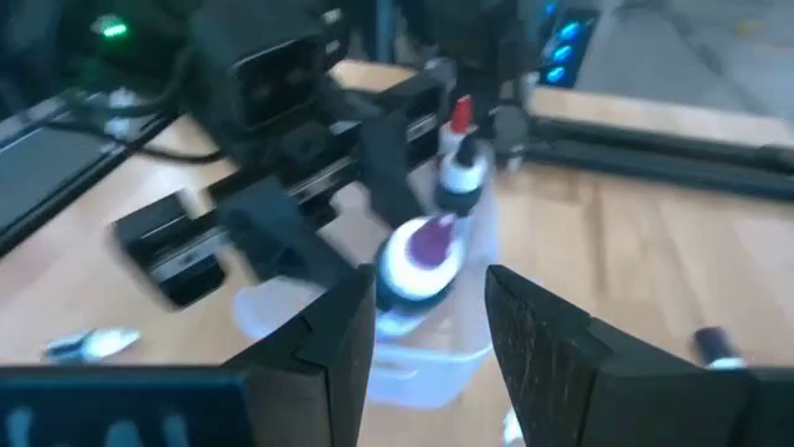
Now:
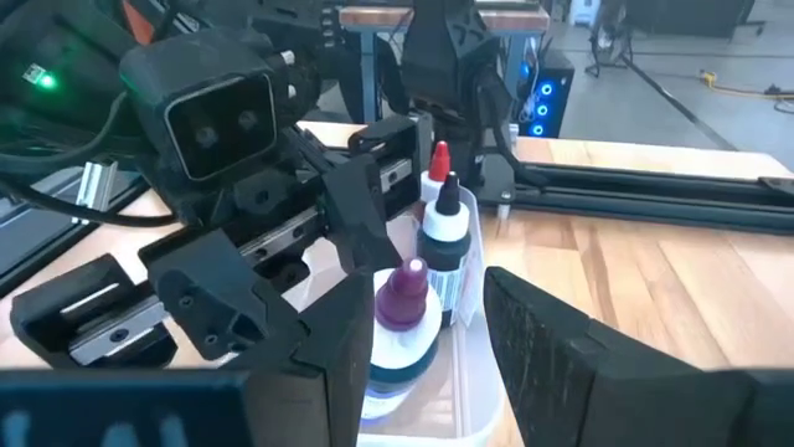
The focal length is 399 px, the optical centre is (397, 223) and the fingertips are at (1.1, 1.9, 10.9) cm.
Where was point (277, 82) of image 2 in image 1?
[321, 41]
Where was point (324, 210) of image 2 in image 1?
[357, 159]
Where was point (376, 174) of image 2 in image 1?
[405, 129]
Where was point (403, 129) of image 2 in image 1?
[431, 88]
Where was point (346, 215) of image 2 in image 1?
[377, 167]
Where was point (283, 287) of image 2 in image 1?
[316, 225]
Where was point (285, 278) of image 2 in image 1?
[317, 218]
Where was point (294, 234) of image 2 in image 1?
[330, 179]
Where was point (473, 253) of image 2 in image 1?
[483, 204]
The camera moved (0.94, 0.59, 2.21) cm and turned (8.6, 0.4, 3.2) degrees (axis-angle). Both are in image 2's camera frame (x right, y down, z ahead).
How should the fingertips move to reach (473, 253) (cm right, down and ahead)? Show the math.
Match in image 1: (483, 204)
Lens distortion: small
Corrected for the turn = (483, 204) rotated by (-8.6, -0.4, -3.2) degrees = (481, 259)
Parallax in x = 481 - 473 = 8 px, too small to triangulate
Estimated depth ~ 25.9 cm
Right of the camera = (x - centre x) * depth / focal length = (473 - 397) * 25.9 / 399 = 4.9 cm
Down from the camera = (y - centre y) * depth / focal length = (253 - 223) * 25.9 / 399 = 1.9 cm
Offset = (right, down, depth) - fingertips = (4.9, 1.9, 25.9) - (1.1, 1.9, 10.9) = (3.8, 0.0, 15.0) cm
Between the fingers? no
